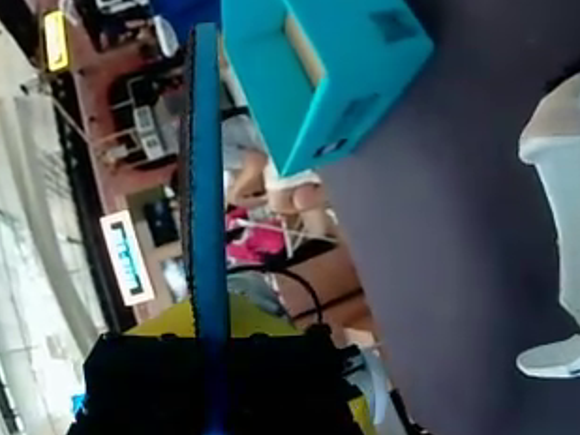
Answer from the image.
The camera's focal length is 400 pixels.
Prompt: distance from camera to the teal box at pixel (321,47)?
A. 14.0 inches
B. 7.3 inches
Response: A

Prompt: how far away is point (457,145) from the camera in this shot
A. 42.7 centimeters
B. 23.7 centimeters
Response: A

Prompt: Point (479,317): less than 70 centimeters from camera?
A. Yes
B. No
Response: A

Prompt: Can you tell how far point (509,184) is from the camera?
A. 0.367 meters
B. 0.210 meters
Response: A

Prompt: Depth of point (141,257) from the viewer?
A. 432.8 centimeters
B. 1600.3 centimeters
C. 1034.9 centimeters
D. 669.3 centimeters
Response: D

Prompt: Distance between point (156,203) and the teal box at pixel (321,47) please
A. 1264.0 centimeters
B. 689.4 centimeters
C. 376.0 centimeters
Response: B

